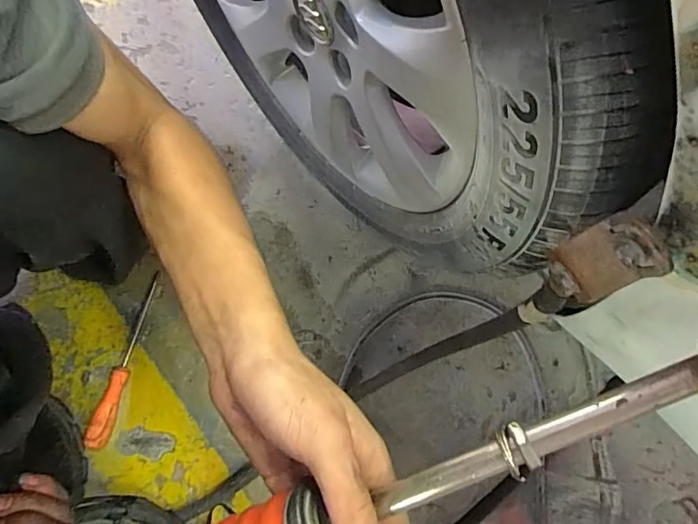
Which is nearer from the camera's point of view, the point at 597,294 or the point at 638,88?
the point at 638,88

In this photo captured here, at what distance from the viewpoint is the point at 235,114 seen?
820 millimetres

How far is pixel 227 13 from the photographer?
25.27 inches

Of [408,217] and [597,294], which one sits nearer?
[597,294]

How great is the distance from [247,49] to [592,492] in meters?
0.787

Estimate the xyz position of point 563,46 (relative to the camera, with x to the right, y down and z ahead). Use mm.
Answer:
(111, -111, 252)

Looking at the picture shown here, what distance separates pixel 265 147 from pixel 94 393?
0.458 m

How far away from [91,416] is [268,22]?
59.9cm

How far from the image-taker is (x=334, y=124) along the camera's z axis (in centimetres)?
65.3

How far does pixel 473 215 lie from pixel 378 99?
0.506ft

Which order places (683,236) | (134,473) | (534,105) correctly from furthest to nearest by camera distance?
1. (134,473)
2. (534,105)
3. (683,236)

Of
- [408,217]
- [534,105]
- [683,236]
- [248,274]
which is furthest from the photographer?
[408,217]

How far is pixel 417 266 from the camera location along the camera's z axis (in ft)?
2.539

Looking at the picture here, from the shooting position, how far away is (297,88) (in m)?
0.682

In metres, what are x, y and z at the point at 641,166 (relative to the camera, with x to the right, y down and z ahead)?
(0.180, -0.059, 0.301)

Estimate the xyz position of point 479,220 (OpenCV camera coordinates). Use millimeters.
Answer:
(113, -36, 420)

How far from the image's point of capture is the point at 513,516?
70.9 centimetres

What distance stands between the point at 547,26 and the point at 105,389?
71.4 centimetres

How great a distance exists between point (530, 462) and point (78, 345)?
710mm

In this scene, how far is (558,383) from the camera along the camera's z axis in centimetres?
73.0

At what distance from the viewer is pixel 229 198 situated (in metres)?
0.362

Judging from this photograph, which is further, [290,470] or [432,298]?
[432,298]

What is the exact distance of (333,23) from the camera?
47.4 cm
